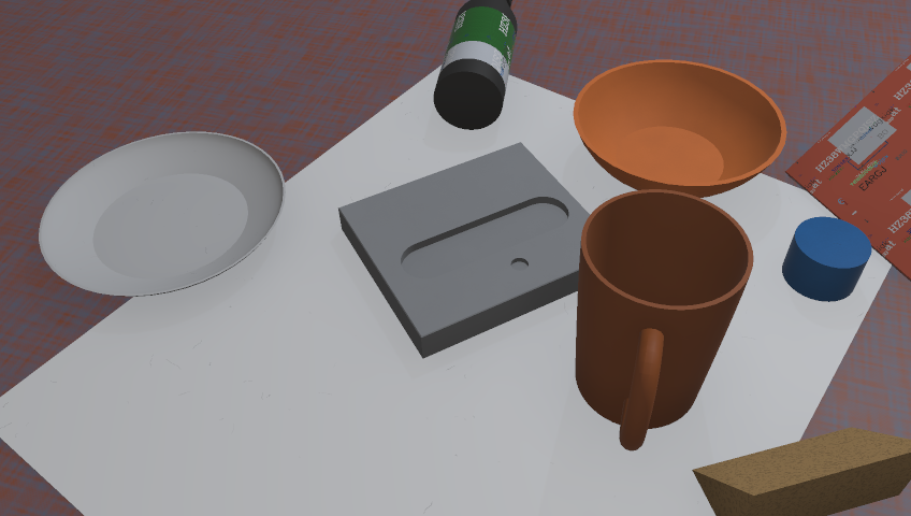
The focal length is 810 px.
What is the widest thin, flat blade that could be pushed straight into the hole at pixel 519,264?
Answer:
9 millimetres.
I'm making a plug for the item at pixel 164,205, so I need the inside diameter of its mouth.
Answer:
138 millimetres.
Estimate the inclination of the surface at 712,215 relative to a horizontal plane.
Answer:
87 deg.
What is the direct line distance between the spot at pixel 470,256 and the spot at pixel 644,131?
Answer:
166 millimetres.
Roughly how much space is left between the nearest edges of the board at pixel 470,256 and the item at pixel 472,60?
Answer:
34 millimetres.
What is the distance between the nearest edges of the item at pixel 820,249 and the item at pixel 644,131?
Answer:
37 millimetres.
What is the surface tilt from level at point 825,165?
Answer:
41 deg.
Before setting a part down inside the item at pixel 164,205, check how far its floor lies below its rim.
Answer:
14 millimetres.
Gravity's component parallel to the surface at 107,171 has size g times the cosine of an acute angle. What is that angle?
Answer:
59 deg.
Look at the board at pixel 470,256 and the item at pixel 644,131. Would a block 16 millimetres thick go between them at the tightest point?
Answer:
Yes.
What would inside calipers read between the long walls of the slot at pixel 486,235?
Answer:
28 millimetres.
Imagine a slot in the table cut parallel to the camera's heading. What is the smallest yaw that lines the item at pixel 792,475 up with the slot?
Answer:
77 deg.
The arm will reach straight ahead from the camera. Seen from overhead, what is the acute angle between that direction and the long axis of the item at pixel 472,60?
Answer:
10 deg.
